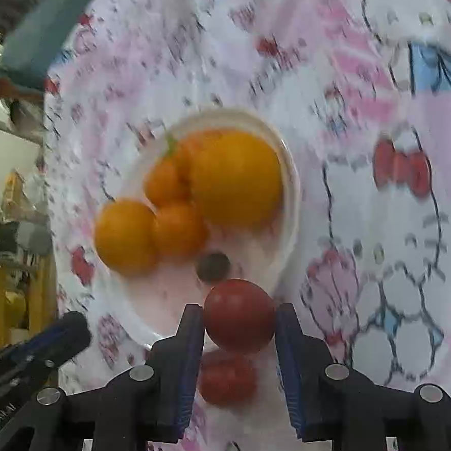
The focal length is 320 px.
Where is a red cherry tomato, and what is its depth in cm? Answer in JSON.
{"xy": [239, 312], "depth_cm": 11.6}
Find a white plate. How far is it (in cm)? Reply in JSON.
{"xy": [148, 305], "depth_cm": 25.4}
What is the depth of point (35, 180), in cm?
171.0
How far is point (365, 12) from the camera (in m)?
0.177
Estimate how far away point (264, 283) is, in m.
0.186
